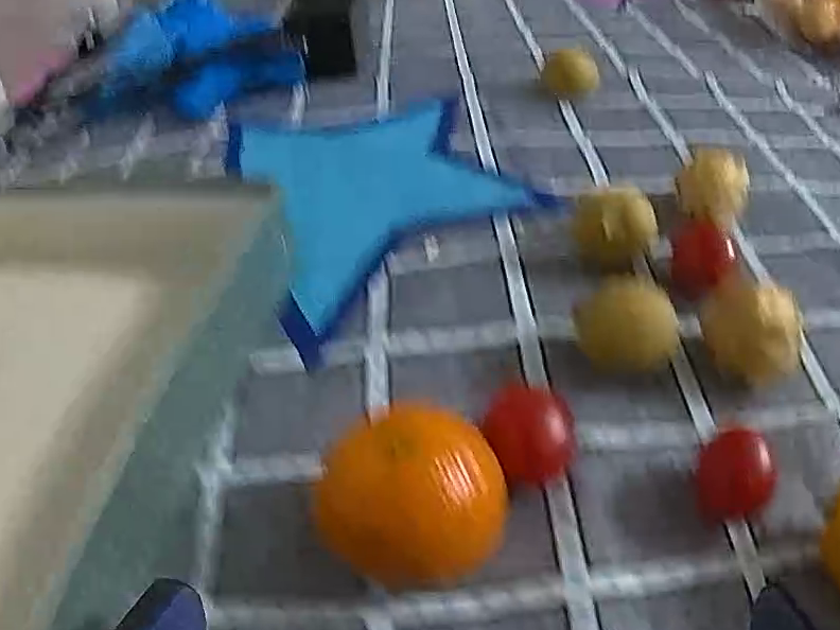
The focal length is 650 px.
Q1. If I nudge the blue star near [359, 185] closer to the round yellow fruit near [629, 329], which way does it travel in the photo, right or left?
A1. right

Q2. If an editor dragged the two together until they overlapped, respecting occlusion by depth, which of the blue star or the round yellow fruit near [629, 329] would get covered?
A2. the blue star

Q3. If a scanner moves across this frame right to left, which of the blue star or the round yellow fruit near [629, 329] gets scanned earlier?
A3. the round yellow fruit

